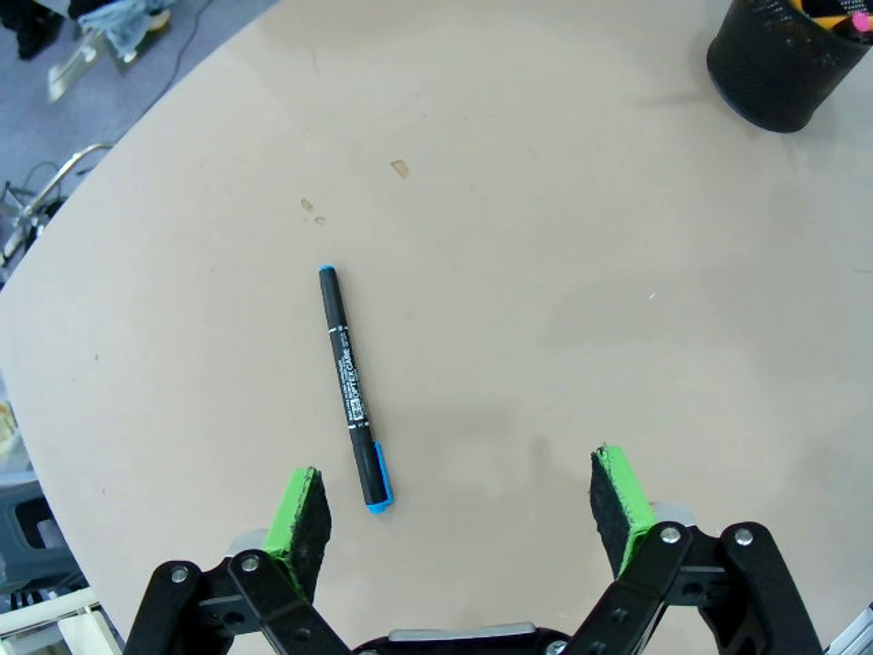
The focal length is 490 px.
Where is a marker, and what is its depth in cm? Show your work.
Position in the image: (368, 450)
Edge pixels: (326, 266), (381, 511)
Span in pixels = √((381 − 326)² + (511 − 266)²) = 251 px
Physical span ≈ 13.1 cm
Depth = focal length × physical span ÷ span in pixels = 490 × 13.1 ÷ 251 = 25.6 cm
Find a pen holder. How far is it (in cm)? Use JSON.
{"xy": [774, 62], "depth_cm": 18.0}
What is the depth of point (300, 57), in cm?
28.7
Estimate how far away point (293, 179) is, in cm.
27.7
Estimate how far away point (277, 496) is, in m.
0.26
